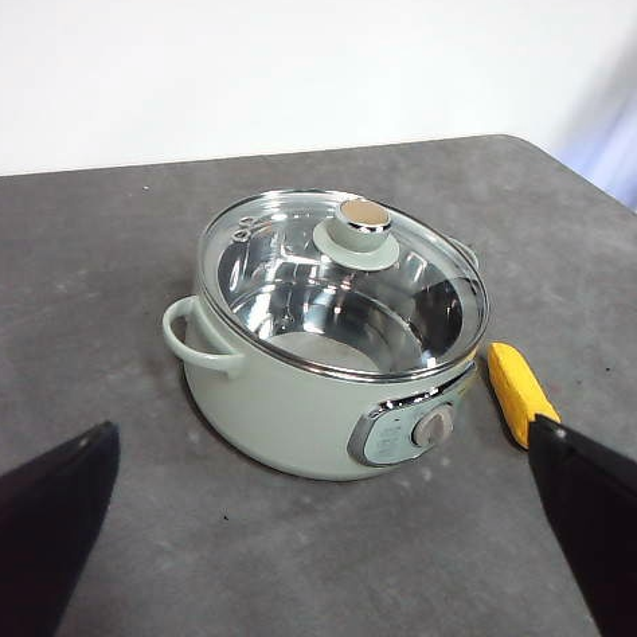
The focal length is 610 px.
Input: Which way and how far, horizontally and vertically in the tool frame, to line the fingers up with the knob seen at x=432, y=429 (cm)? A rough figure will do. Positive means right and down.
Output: (8, 16)
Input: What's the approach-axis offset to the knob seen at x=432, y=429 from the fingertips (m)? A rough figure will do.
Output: 0.28
